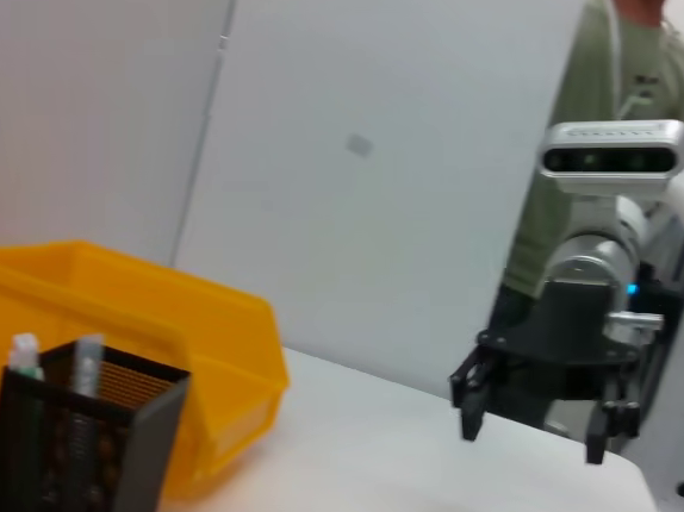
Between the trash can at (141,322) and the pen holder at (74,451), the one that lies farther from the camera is the trash can.
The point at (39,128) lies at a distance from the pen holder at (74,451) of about 366 mm.
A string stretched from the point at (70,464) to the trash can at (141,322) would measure 117 mm.
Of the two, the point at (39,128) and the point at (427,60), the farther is the point at (427,60).
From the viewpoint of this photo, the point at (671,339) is 1920 mm away.
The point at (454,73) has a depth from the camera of 835 mm.
